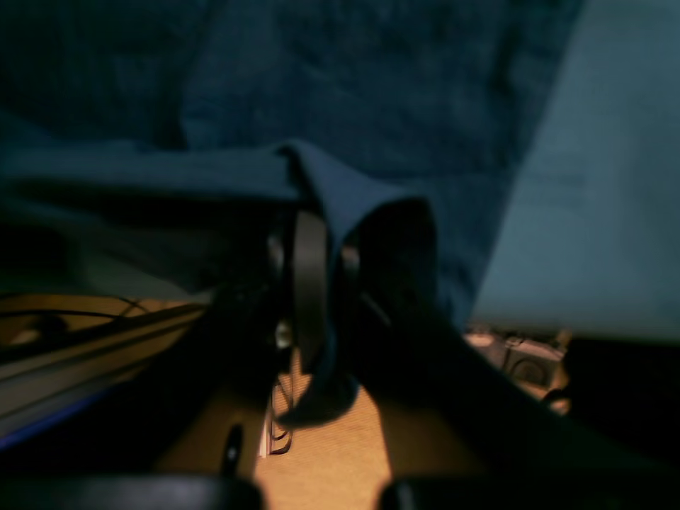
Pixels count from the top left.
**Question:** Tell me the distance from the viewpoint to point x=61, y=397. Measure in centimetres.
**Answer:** Approximately 35.2 cm.

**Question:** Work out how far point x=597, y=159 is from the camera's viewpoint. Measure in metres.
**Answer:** Approximately 0.169 m.

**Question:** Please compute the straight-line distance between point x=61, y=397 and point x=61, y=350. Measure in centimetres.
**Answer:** Approximately 4.3 cm.

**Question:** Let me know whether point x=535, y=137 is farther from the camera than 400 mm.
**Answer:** No.

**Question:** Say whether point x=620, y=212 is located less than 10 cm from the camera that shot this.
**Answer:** No.

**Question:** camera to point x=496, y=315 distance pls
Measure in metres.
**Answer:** Approximately 0.178 m.

